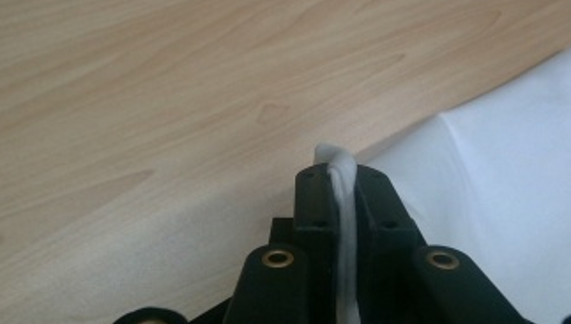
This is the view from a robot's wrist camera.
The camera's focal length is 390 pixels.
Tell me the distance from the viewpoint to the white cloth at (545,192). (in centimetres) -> 21.6 centimetres
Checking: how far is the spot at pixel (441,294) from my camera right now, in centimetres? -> 5.9 centimetres
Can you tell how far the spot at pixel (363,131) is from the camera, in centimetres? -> 22.5 centimetres
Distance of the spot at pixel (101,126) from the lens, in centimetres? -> 21.3 centimetres
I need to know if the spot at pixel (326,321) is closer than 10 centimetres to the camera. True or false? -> True
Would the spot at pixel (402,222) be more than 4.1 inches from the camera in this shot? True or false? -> False
